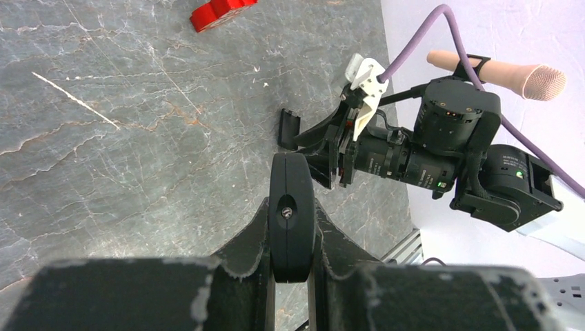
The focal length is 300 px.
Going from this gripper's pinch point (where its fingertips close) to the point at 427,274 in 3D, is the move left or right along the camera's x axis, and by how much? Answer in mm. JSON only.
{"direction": "right", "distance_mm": 17}

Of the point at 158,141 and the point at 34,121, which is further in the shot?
the point at 158,141

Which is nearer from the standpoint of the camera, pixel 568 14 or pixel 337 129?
pixel 337 129

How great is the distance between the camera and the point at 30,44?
0.225 meters

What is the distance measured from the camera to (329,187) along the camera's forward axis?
392 millimetres

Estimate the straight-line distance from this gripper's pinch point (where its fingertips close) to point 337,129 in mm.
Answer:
187

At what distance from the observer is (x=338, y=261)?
7.7 centimetres

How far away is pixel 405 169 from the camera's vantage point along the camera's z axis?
12.87 inches

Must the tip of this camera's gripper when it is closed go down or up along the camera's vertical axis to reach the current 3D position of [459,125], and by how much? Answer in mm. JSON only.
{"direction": "up", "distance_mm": 55}

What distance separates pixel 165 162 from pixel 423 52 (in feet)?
2.426

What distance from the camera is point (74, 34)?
0.248m

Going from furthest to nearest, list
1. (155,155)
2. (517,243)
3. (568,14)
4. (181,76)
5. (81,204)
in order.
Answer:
(517,243), (568,14), (181,76), (155,155), (81,204)

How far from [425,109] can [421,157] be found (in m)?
0.060

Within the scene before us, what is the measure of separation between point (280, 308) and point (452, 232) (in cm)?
59.4

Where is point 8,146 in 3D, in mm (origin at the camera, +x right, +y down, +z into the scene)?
(-206, -14, 210)

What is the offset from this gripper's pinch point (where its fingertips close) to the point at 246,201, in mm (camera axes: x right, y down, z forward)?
(-61, 25, 224)

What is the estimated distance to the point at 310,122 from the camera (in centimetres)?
49.6

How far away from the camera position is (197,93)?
1.096 ft

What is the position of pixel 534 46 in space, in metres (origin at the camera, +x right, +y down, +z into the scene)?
(0.525, -0.264, 0.651)

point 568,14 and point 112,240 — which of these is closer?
point 112,240

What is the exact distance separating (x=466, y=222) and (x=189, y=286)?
0.876 m

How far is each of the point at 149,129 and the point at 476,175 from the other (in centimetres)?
32.5

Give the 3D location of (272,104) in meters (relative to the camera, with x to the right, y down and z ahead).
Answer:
(-0.035, -0.088, 0.430)

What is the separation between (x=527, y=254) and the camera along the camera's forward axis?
69.6 cm

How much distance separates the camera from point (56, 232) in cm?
22.6

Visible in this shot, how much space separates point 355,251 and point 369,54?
2.317 feet

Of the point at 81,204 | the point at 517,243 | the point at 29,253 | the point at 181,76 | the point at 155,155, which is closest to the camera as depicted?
the point at 29,253
